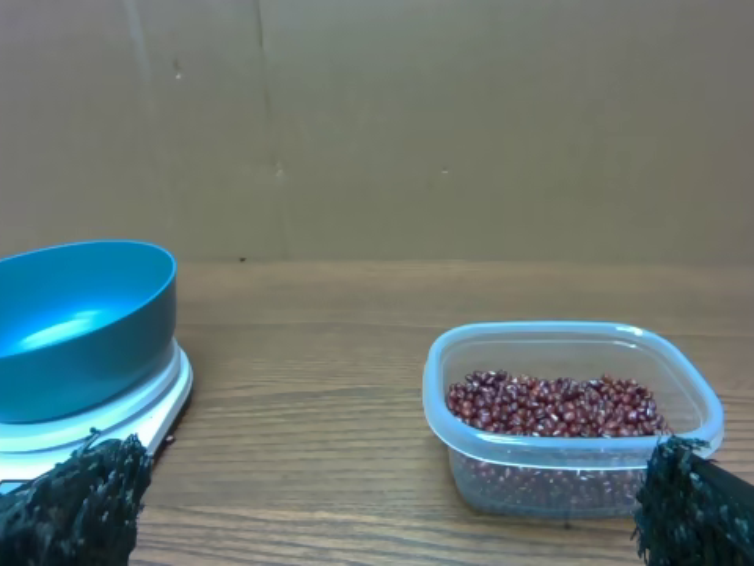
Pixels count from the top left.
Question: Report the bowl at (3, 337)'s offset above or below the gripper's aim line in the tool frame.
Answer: Down: 0.128 meters.

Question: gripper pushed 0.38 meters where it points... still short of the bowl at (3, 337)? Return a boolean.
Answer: False

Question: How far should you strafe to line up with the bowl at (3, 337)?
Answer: Left: 0.303 meters.

